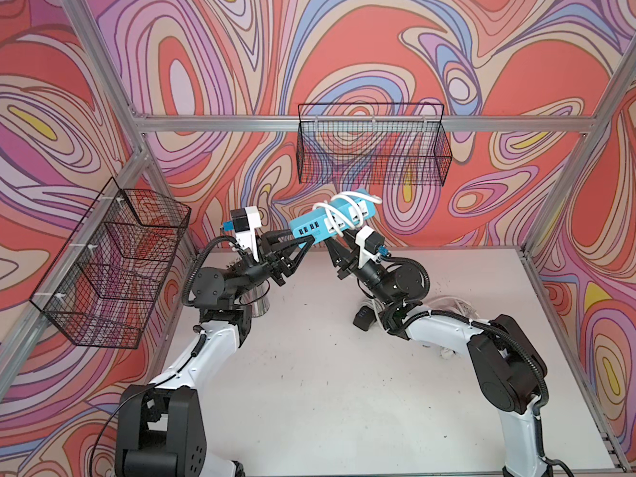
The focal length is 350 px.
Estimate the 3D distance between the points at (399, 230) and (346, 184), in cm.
25.6
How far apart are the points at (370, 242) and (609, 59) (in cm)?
74.0
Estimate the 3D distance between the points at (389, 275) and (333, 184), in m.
0.51
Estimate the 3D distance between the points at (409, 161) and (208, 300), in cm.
72.7
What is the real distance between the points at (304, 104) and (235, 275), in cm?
52.5
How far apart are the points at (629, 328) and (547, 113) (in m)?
0.57
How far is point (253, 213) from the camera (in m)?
0.59
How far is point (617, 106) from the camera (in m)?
0.86
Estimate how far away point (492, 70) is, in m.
0.84
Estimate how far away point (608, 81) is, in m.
0.85
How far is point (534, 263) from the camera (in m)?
1.24
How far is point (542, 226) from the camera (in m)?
1.18
